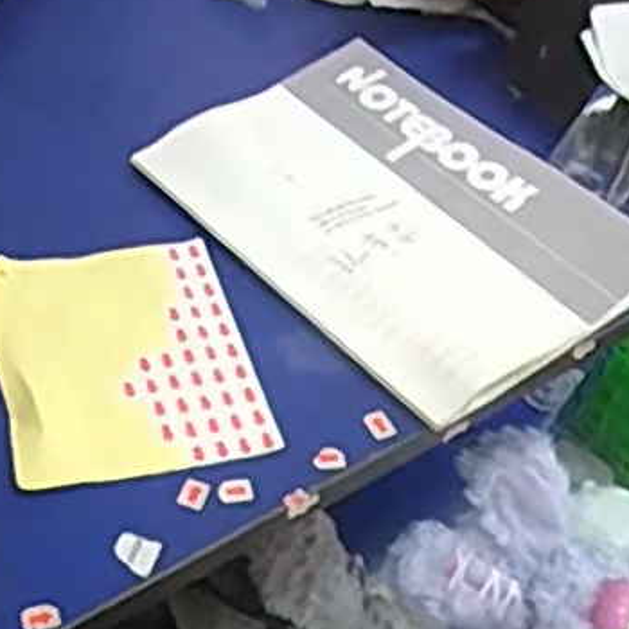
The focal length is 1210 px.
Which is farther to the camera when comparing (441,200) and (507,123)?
(507,123)

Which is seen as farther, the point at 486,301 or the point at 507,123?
the point at 507,123

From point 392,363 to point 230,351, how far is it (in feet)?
0.216

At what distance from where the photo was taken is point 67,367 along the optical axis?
469 mm

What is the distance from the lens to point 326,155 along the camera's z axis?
568 mm

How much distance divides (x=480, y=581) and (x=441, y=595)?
0.025m

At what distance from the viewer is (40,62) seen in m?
0.652

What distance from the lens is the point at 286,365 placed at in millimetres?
482

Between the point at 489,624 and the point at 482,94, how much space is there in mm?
308

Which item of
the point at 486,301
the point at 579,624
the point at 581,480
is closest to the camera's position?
the point at 486,301

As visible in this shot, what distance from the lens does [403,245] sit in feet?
1.743

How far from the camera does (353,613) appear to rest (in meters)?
0.674

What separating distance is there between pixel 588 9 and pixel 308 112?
139 millimetres

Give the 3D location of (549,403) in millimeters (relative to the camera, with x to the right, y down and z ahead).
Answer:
(167, 64, 881)

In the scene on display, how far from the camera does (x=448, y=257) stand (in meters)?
0.529

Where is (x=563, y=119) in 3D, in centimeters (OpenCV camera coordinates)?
(12.0, -9.4, 60.3)

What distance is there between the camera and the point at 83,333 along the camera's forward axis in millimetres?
482

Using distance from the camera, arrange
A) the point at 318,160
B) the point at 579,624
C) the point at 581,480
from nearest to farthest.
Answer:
the point at 318,160, the point at 579,624, the point at 581,480

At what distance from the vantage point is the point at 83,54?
0.661 m

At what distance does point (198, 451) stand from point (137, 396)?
0.035m

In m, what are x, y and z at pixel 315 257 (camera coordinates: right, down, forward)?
(0.000, -0.024, 0.512)

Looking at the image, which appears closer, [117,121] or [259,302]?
[259,302]

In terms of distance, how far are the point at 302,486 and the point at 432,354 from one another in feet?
0.260
